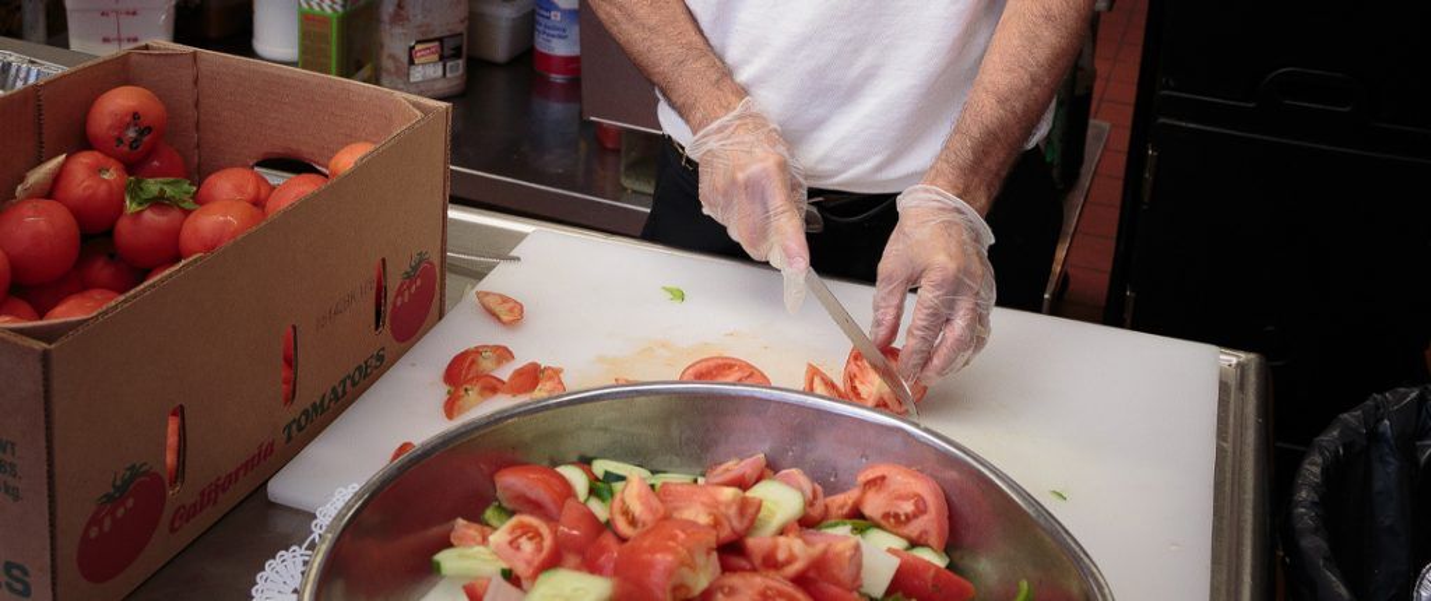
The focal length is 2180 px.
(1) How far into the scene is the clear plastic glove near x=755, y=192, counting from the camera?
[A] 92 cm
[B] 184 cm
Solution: B
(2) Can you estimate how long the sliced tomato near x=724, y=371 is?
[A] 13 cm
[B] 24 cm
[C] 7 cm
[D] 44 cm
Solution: C
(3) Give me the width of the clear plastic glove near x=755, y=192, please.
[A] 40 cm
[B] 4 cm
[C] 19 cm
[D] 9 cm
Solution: D
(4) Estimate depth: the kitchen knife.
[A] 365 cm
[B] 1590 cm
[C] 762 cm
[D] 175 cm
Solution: D
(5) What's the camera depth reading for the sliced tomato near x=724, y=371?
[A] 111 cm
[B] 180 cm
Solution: B
